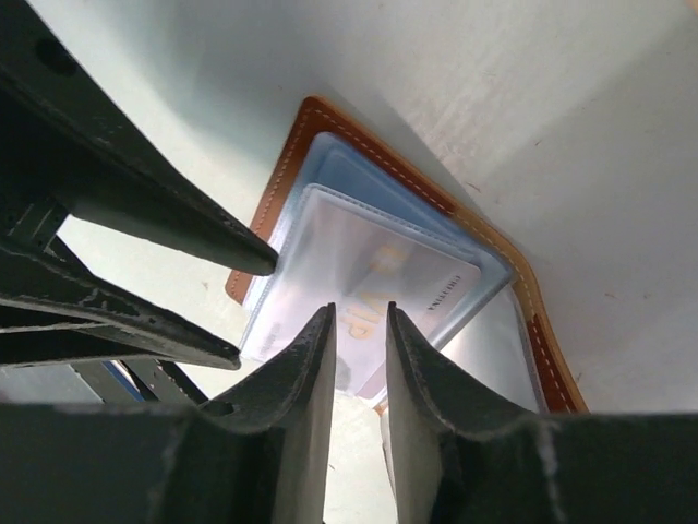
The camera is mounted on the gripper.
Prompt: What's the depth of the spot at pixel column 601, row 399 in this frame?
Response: About 14.5 cm.

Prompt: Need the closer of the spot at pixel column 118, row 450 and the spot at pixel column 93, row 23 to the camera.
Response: The spot at pixel column 118, row 450.

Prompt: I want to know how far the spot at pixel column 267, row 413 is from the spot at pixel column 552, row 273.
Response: About 9.7 cm.

